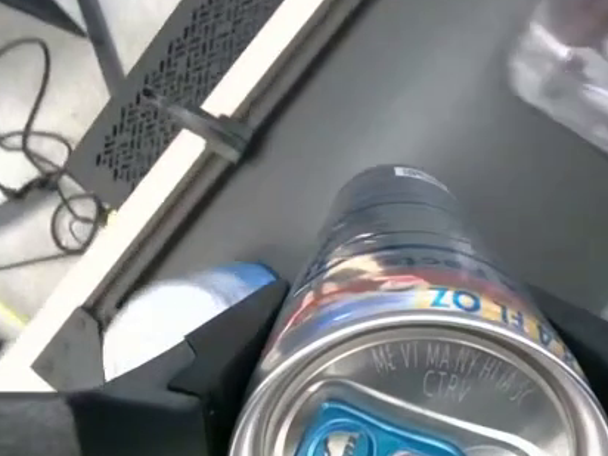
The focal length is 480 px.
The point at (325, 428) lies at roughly 6.1 centimetres from the camera.
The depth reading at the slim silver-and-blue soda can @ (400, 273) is 6.7 centimetres.
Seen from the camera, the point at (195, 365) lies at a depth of 6.9 centimetres.
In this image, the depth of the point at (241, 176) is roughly 34.8 centimetres.
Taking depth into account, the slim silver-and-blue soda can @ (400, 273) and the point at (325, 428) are 2.3 centimetres apart.
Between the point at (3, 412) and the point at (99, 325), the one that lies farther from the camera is the point at (99, 325).
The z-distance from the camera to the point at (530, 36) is 29.9 centimetres.
